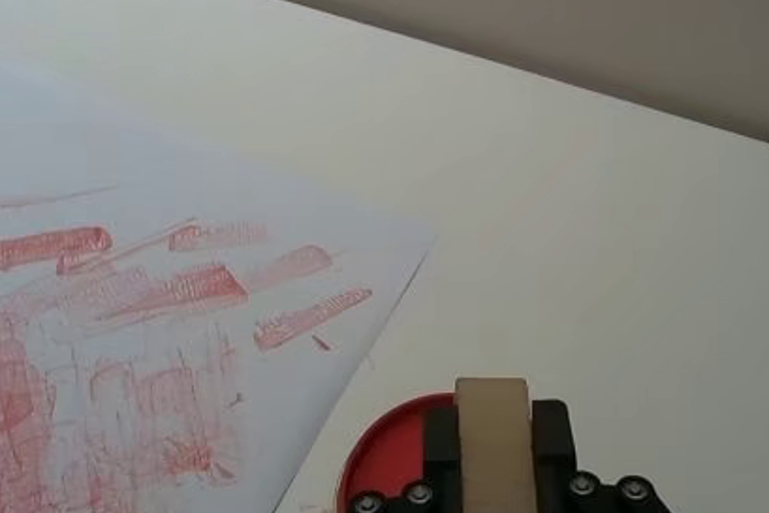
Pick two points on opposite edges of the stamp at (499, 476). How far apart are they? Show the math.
Actual size ≈ 1.5 cm
Endpoints: (462, 478), (535, 476)
Apparent size = √((535 − 462)² + (478 − 476)²) = 73 px
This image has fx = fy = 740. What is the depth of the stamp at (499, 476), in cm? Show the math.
Depth = focal length × actual size ÷ apparent size = 740 × 1.5 ÷ 73 = 15.2 cm
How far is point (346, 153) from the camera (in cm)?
30.2
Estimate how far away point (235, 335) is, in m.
0.24
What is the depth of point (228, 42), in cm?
34.0
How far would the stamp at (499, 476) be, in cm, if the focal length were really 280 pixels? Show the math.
Depth = focal length × actual size ÷ apparent size = 280 × 1.5 ÷ 73 = 5.8 cm
